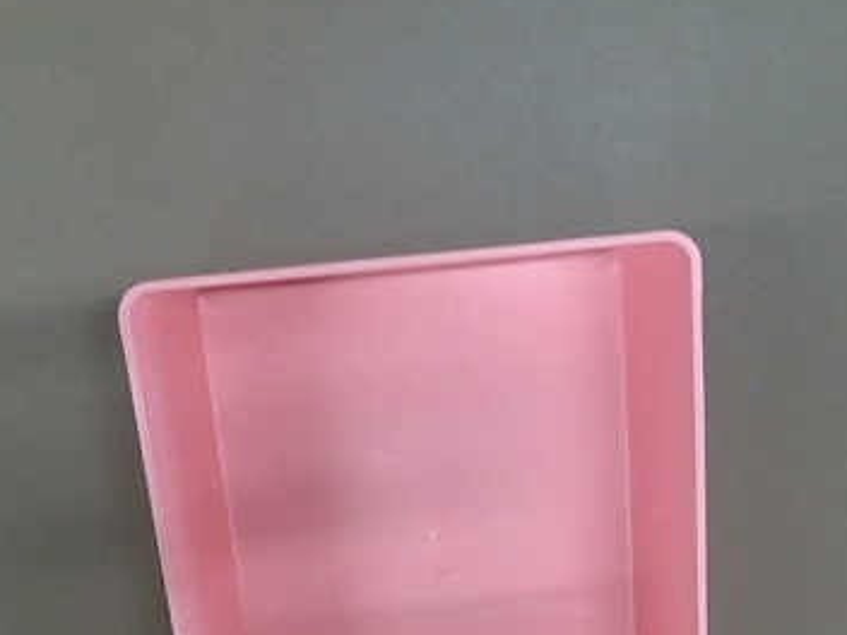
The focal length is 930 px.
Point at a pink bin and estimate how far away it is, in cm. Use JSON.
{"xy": [427, 465], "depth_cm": 50.3}
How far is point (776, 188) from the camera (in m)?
0.47
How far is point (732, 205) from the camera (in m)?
0.47
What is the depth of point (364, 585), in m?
0.52
